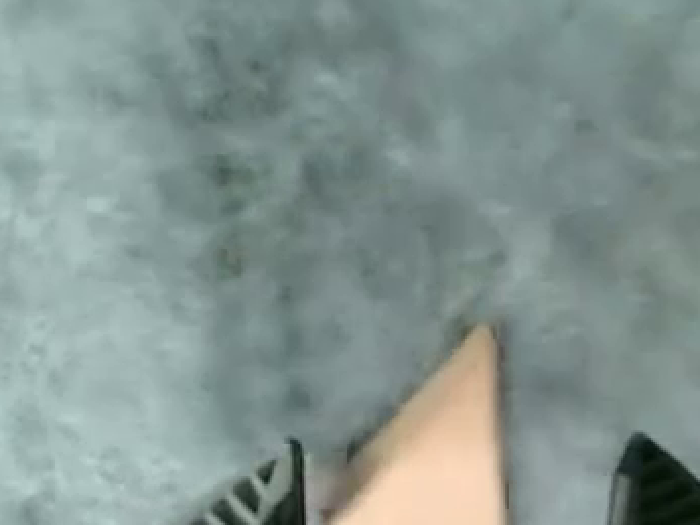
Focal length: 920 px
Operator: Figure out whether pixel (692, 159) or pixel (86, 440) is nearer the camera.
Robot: pixel (692, 159)
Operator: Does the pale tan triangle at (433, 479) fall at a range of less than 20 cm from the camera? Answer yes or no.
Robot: yes
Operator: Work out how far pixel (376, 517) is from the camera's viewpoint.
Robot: 13.6 cm
